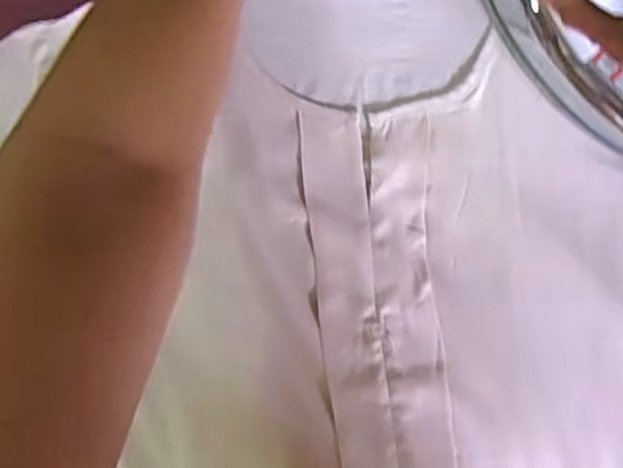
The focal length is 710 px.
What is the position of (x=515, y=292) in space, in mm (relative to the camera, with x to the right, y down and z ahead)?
(144, 39, 511)

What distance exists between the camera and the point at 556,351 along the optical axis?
520 millimetres

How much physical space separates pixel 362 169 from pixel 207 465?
23.7cm

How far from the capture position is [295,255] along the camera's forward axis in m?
0.502

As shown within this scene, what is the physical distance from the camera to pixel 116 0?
298mm

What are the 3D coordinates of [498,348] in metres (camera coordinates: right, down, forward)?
(0.133, 0.078, 0.518)

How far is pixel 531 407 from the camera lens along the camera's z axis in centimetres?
52.9

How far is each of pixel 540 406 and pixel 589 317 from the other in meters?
0.073

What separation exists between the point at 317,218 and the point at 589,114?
0.647 feet

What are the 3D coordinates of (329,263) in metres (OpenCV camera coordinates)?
(0.013, 0.019, 0.504)

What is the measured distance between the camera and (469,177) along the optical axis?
19.55 inches

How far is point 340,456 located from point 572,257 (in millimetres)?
217

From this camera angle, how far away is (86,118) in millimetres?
276

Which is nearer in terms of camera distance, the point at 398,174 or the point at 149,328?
the point at 149,328

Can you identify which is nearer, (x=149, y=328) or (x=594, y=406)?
(x=149, y=328)

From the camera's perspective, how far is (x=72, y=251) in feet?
0.812

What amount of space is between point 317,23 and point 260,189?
0.395 feet

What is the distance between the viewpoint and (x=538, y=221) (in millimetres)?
504

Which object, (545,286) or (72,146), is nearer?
(72,146)

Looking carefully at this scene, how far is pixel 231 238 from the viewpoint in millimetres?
500
